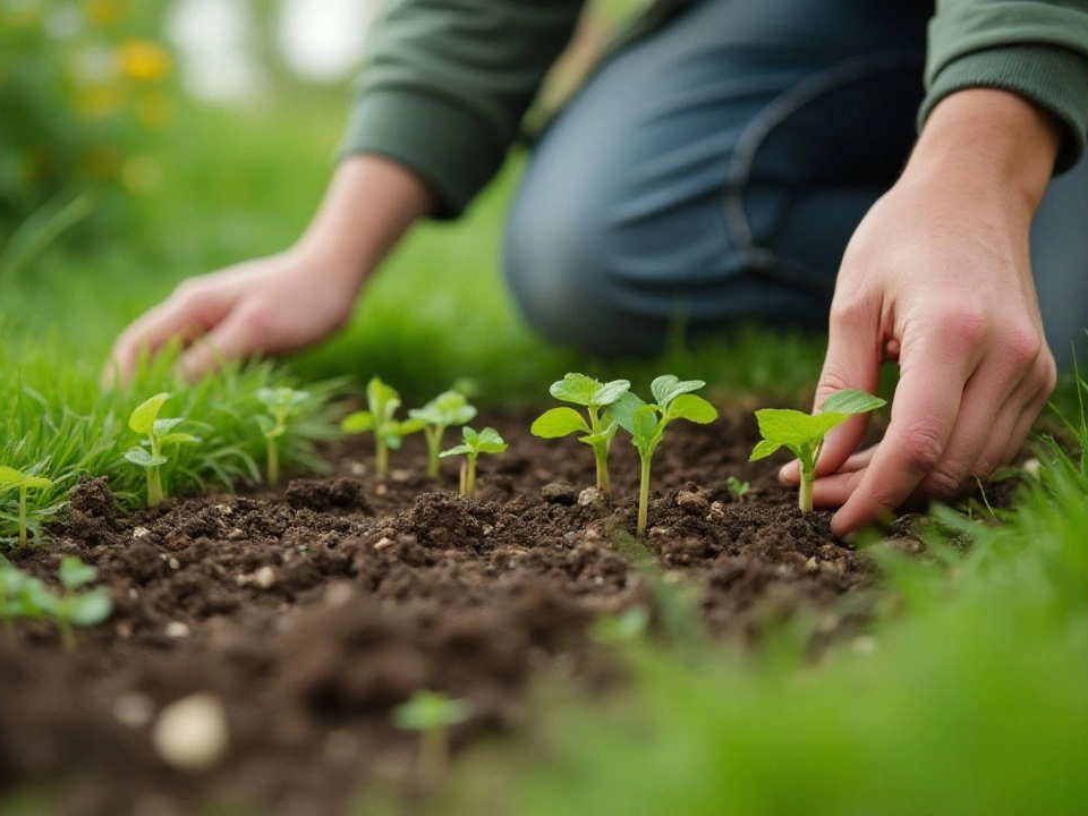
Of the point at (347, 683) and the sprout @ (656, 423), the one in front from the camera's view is the point at (347, 683).
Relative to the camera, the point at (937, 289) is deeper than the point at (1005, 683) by 19.2 centimetres.
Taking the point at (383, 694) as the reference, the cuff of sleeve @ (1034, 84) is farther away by 17.5 centimetres.
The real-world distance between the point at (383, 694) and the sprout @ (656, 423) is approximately 23.2 centimetres.
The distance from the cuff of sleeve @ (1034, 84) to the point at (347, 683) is 44.5 centimetres.
